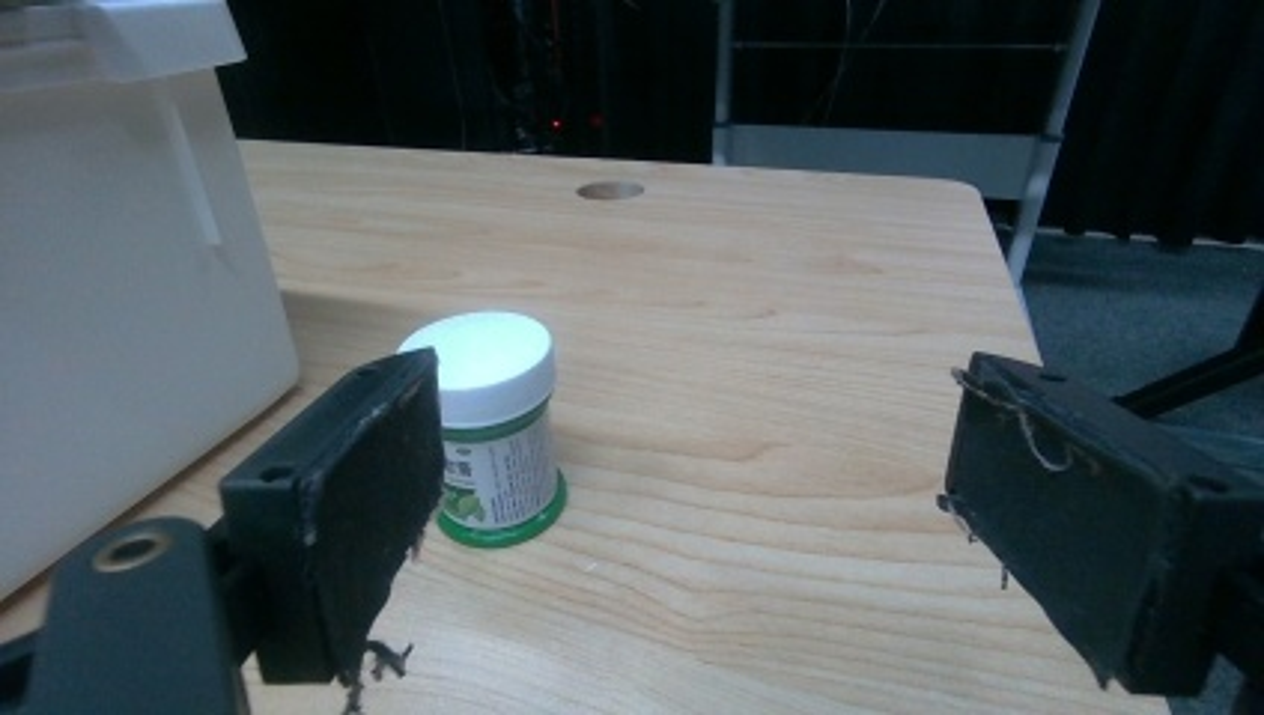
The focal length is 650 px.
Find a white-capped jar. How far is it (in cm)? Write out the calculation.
Pixel: (502, 501)
Opposite edges: (469, 313), (519, 540)
Size in the image = √((519 - 469)² + (540 - 313)²) = 232 px
Actual size ≈ 6.5 cm
Distance from the camera = focal length × actual size / size in the image = 650 × 6.5 / 232 = 18.2 cm
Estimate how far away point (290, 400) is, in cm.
24.7
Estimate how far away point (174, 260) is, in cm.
19.2
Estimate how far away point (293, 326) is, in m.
0.30
